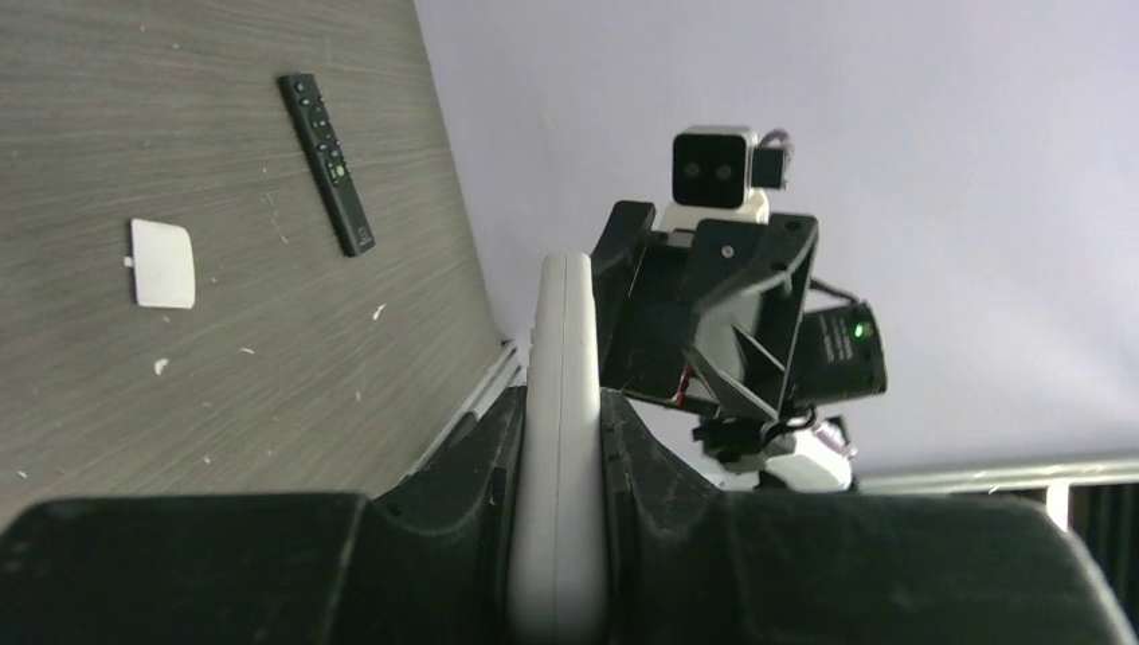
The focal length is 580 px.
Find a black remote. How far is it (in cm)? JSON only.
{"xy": [298, 83], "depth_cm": 45.5}
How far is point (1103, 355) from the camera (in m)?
0.753
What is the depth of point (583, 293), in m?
0.165
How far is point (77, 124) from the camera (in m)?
0.298
